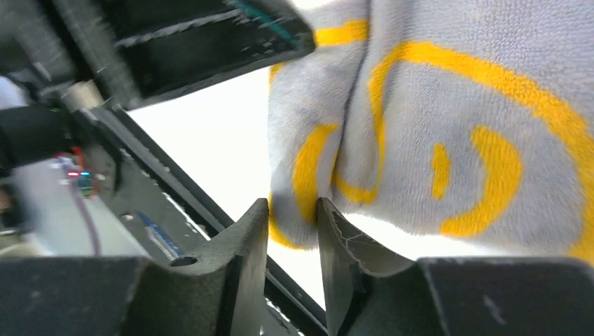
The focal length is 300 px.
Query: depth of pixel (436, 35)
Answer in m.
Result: About 0.123 m
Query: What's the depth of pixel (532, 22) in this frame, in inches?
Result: About 4.2 in
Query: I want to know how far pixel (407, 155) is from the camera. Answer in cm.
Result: About 14.6 cm
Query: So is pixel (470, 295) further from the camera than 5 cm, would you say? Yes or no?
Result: No
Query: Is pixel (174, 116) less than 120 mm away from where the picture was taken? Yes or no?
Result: No
